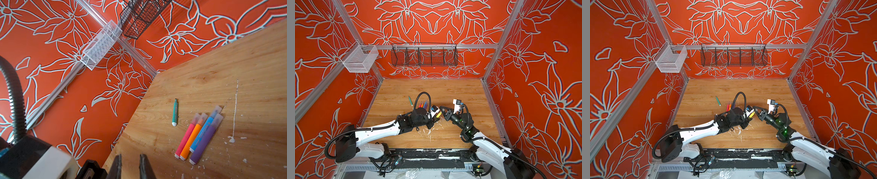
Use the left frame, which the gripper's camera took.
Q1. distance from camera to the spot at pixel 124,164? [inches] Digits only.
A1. 20.8

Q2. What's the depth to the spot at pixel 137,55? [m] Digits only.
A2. 0.896

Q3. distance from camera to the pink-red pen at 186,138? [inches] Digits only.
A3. 14.4

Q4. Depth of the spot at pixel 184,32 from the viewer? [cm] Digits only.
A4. 61.4

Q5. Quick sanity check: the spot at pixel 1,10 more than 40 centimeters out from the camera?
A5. Yes

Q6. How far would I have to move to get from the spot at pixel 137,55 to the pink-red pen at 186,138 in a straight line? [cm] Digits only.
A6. 66.1

